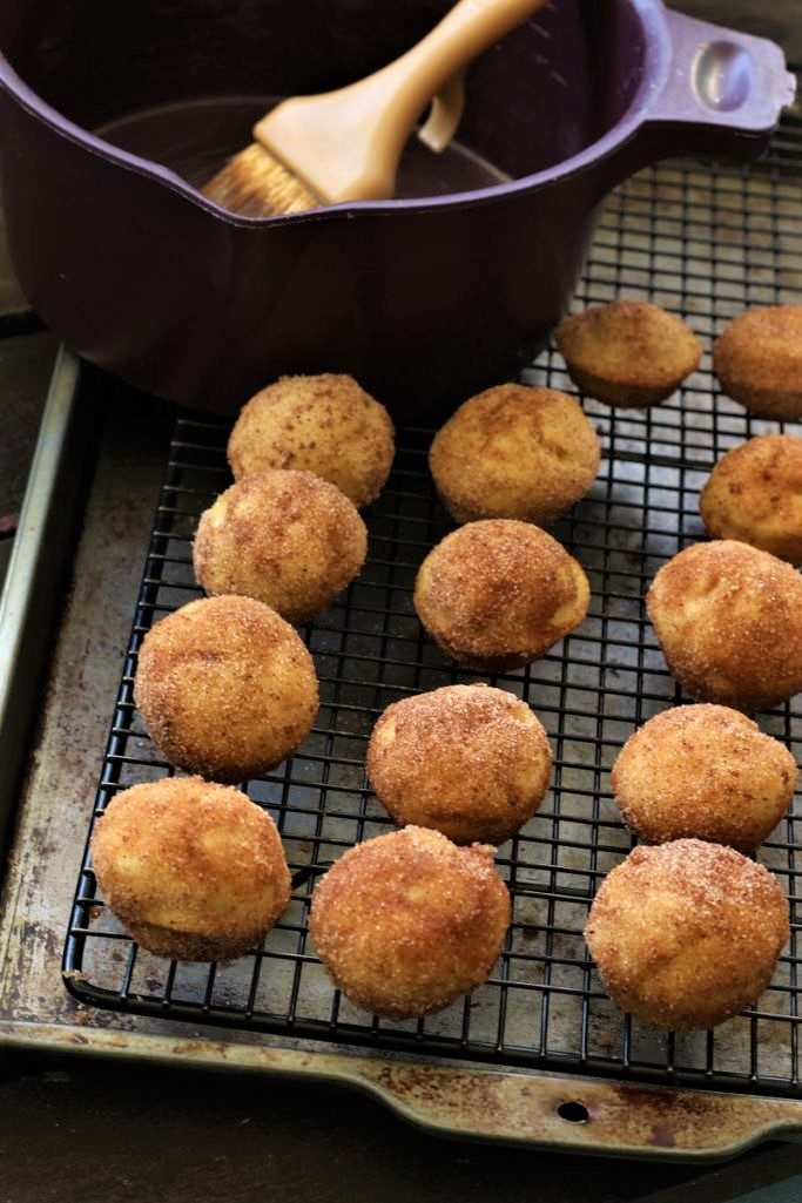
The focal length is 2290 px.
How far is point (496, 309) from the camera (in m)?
0.753
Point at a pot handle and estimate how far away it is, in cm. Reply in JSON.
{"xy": [720, 88], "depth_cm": 76.9}
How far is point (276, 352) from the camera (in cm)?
75.1
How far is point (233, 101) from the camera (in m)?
0.853
